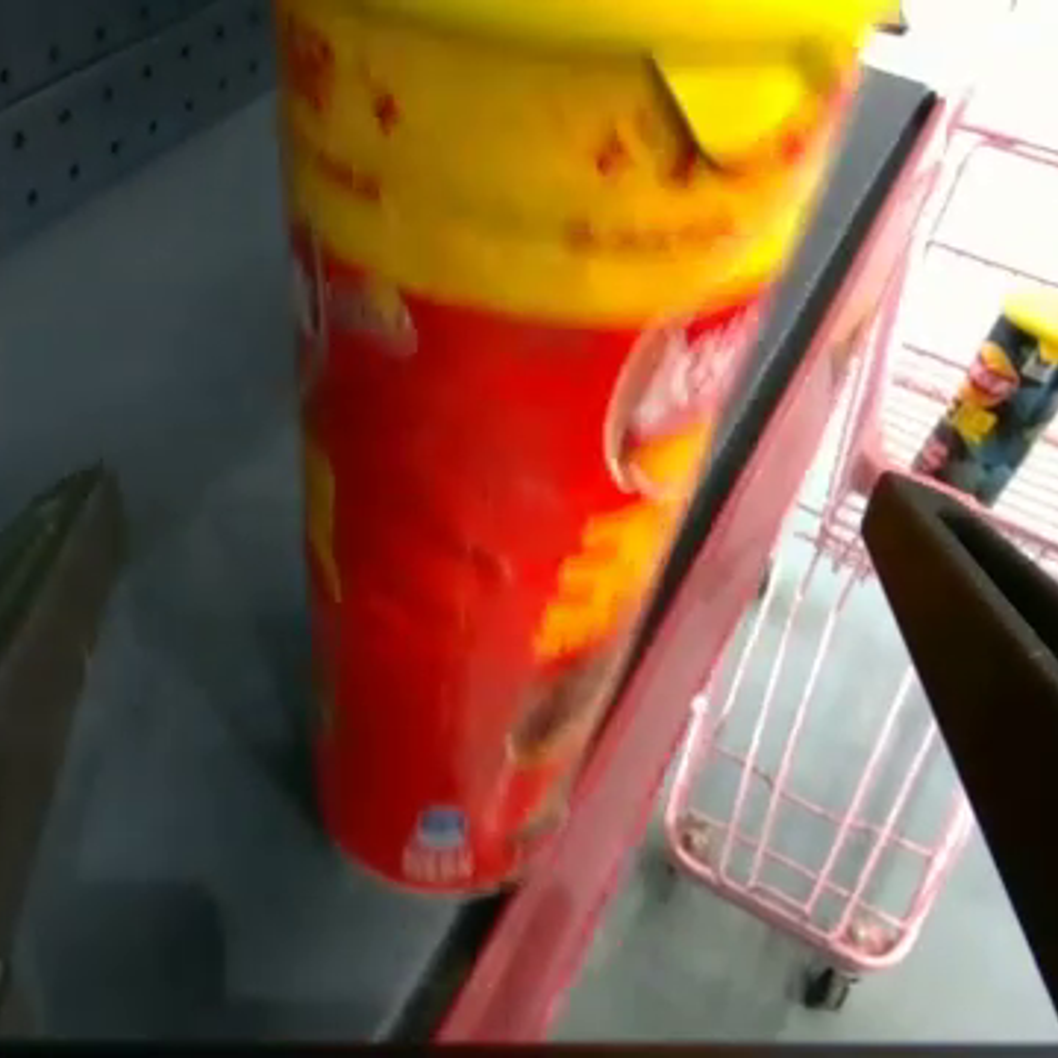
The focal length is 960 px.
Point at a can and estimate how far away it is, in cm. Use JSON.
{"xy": [1012, 398], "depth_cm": 63.0}
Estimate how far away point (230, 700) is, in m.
0.259
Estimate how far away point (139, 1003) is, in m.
0.210
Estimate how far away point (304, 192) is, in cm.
12.0
